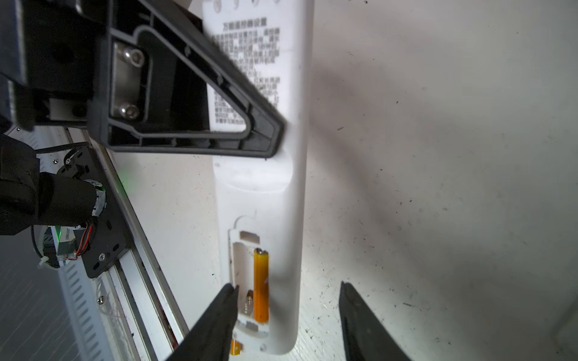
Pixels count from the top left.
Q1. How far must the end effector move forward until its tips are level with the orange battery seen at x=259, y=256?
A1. 1.5 centimetres

